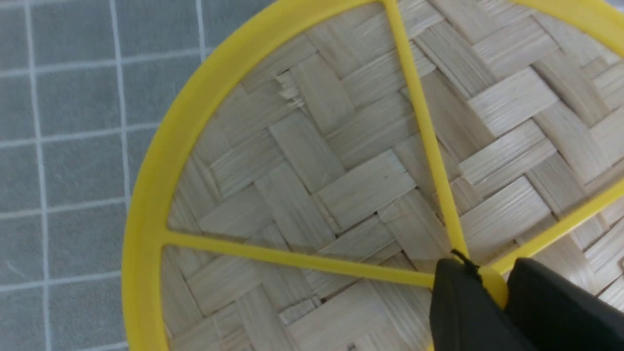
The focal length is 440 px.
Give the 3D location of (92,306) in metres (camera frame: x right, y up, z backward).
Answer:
(-0.122, -0.070, -0.244)

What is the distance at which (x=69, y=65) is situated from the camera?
0.260 meters

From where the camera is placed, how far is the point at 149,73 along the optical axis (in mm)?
262

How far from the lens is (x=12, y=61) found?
0.848 feet

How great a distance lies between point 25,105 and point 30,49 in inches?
1.30

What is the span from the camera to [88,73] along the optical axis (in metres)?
0.261

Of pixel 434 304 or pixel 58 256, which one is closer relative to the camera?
pixel 434 304

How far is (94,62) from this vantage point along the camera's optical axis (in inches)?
10.28

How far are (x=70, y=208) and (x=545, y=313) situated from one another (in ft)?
0.818

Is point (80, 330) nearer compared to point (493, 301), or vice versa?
point (493, 301)

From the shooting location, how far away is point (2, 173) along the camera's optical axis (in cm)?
25.6

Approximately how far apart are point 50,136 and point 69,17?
72 mm

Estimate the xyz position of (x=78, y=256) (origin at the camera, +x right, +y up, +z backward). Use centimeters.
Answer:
(-13.3, -4.3, -25.0)

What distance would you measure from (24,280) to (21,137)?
0.082 m

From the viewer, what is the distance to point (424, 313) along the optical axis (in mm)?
151

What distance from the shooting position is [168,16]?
266 mm

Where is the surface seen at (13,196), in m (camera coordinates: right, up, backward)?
(-0.173, -0.009, -0.255)

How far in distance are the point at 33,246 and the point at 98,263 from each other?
0.041m

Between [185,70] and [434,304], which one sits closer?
[434,304]

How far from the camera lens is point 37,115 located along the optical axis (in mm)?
258

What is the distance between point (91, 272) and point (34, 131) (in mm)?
89
